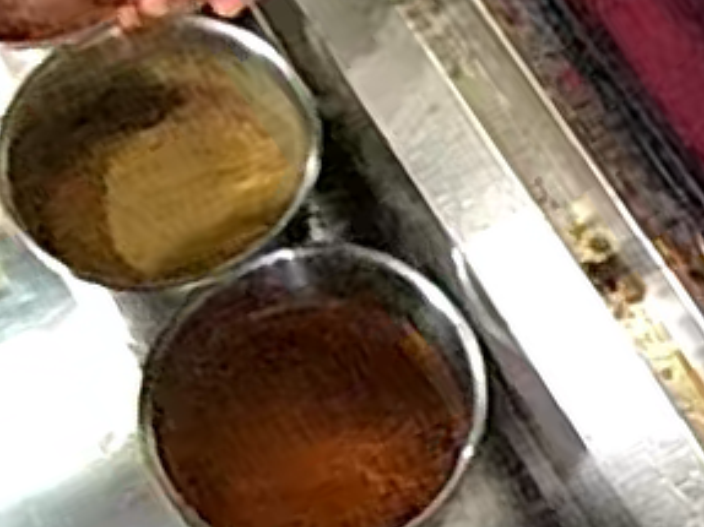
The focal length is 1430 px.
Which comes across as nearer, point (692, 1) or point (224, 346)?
point (692, 1)

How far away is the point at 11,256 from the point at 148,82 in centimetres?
12.6

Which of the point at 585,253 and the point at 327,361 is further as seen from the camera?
the point at 327,361

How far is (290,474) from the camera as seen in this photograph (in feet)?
2.289

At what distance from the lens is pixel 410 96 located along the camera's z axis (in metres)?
0.644

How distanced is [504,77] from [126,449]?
1.014 feet

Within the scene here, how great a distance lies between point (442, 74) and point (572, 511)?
0.228m

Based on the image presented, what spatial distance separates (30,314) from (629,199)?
0.375 meters

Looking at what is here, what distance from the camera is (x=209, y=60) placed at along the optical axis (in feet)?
2.541

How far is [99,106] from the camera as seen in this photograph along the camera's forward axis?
2.564 ft

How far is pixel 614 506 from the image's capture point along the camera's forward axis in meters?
0.696

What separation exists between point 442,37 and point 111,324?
10.74 inches

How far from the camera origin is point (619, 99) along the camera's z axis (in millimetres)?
576

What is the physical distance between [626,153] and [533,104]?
6.3cm

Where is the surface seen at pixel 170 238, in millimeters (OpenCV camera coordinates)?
(-95, -13, 757)

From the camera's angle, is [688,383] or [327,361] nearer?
[688,383]

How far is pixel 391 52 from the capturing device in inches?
25.40

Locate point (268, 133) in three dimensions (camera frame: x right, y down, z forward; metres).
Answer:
(-0.046, -0.072, 0.799)

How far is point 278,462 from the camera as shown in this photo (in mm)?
705

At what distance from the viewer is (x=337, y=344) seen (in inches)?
28.67

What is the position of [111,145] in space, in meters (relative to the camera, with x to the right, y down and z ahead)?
(-0.129, -0.063, 0.782)
